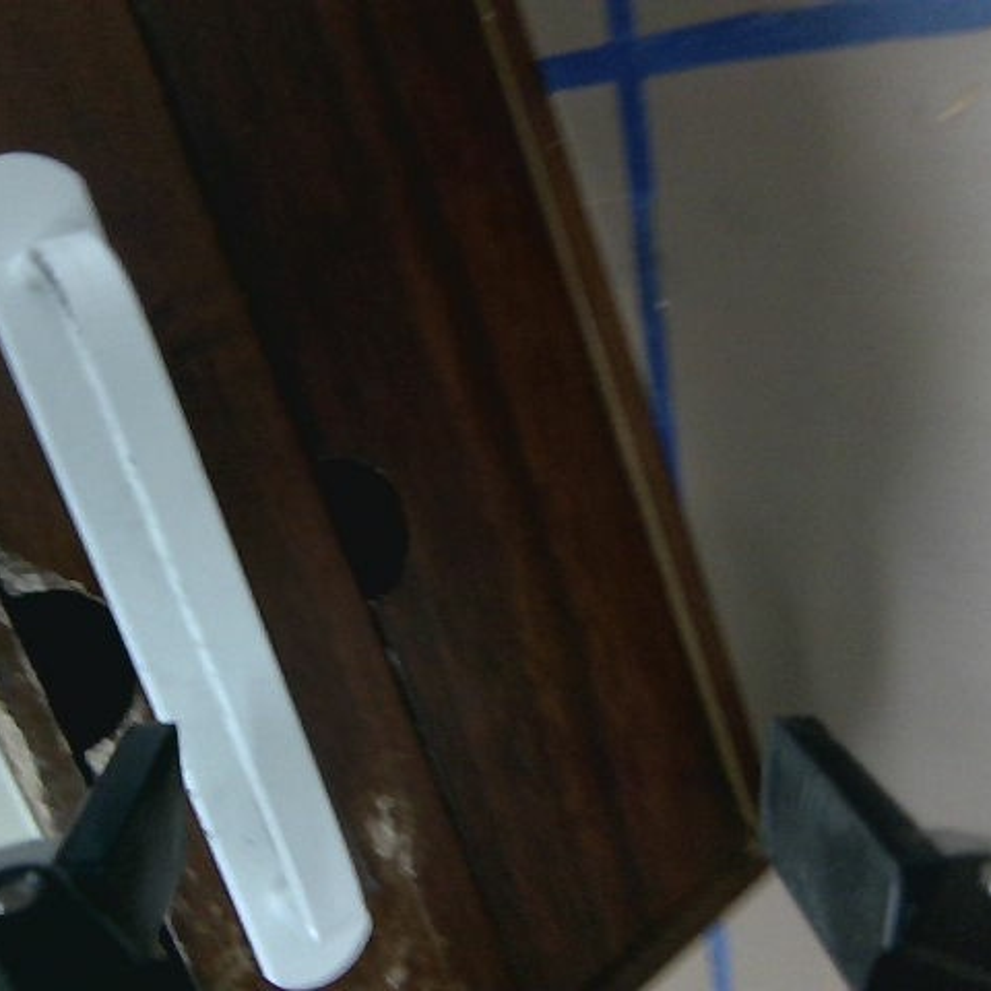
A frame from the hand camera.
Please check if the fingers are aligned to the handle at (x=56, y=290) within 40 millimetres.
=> No.
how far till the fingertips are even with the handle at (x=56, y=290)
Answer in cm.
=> 4.2 centimetres.
